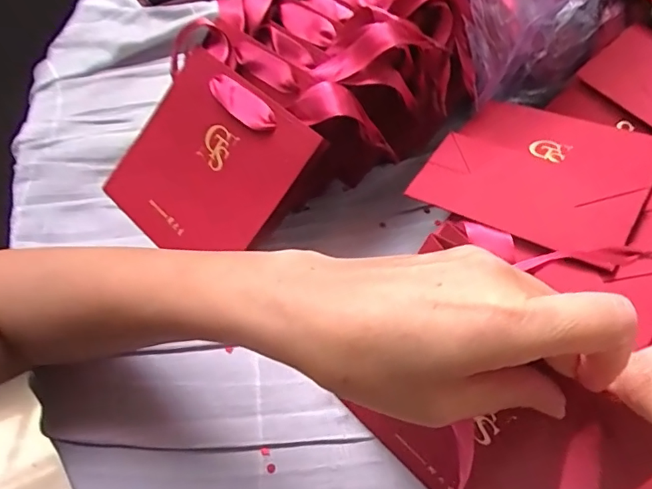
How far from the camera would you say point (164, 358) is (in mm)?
333

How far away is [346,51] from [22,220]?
27.5cm

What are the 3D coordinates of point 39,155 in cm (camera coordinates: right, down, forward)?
(-23.6, -7.3, 41.9)

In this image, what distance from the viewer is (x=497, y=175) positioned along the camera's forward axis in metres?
0.366

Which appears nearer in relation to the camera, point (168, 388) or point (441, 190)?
point (168, 388)

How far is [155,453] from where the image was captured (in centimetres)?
30.0

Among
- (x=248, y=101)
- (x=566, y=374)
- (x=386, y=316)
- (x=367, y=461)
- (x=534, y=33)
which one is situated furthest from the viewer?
(x=534, y=33)

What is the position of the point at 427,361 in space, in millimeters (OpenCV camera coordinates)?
(34, 38, 168)

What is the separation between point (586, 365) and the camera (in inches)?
7.37

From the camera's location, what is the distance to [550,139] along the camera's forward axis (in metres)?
0.381

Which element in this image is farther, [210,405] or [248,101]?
[248,101]

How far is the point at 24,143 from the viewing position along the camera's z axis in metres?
0.433

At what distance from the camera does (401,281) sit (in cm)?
18.0

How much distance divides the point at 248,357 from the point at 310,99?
176mm

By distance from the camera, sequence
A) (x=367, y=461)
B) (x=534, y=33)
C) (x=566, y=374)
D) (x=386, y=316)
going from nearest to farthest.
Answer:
(x=386, y=316), (x=566, y=374), (x=367, y=461), (x=534, y=33)

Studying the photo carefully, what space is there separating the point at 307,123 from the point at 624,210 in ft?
0.694

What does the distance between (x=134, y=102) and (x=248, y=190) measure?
0.197 m

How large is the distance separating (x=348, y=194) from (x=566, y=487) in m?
0.277

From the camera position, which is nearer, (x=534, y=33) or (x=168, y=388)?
(x=168, y=388)

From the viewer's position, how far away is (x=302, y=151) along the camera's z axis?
0.337m

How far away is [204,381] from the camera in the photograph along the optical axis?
12.83 inches

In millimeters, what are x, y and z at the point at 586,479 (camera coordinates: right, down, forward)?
(99, 89, 192)

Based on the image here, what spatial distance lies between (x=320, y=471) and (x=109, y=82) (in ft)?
1.315
